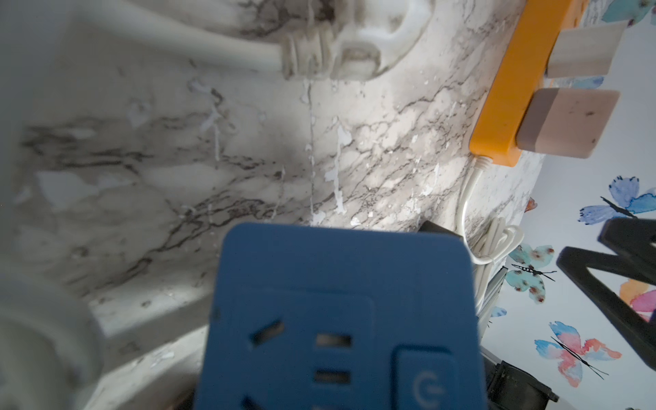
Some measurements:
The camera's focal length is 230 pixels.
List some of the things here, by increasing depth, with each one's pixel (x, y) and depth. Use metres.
- white cable: [122, 18]; 0.056 m
- orange power strip: [521, 72]; 0.189 m
- white cable: [500, 239]; 0.321 m

